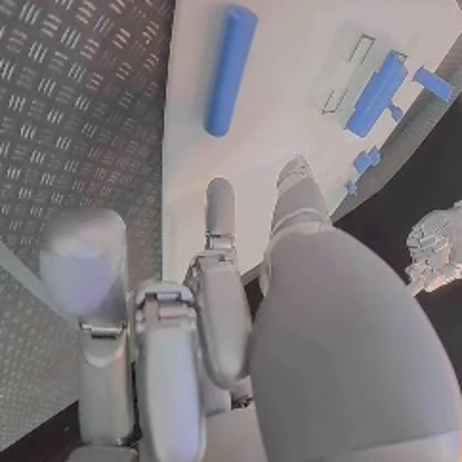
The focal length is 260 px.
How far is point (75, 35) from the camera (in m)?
0.061
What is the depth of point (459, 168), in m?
0.677
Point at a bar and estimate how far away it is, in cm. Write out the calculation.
Pixel: (230, 69)
Endpoints: (217, 136), (242, 9)
Span in pixels = √((242 − 217)² + (136 − 9)²) = 129 px
True span ≈ 5.0 cm
Depth = focal length × true span / span in pixels = 260 × 5.0 / 129 = 10.1 cm
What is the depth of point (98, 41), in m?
0.068
